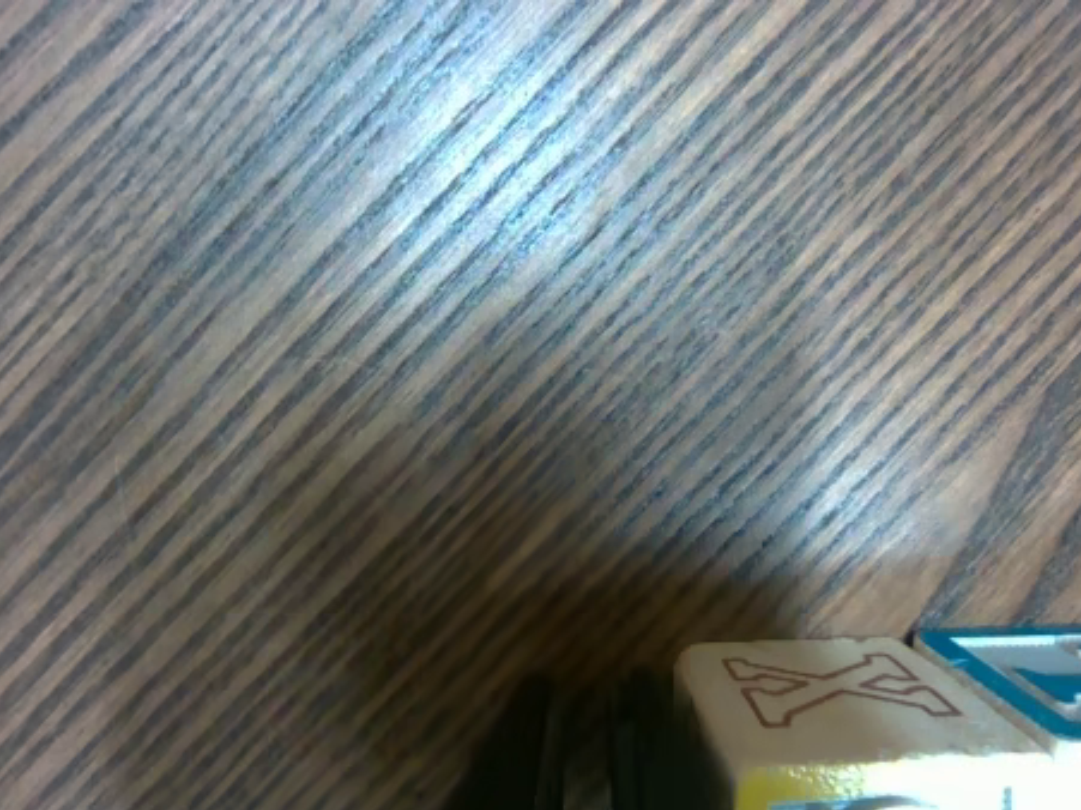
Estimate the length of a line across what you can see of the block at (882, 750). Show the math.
True size ≈ 3.0 cm
Edge pixels: (713, 750), (1039, 750)
Size in pixels = 1039 − 713 = 326 px
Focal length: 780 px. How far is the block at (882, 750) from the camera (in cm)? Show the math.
Distance from the camera = focal length × true size ÷ size in pixels = 780 × 3.0 ÷ 326 = 7.2 cm
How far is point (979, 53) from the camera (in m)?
0.092
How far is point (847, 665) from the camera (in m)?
0.089
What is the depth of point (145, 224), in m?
0.089
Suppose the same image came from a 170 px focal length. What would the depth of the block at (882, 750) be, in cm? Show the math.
Distance from the camera = focal length × true size ÷ size in pixels = 170 × 3.0 ÷ 326 = 1.6 cm
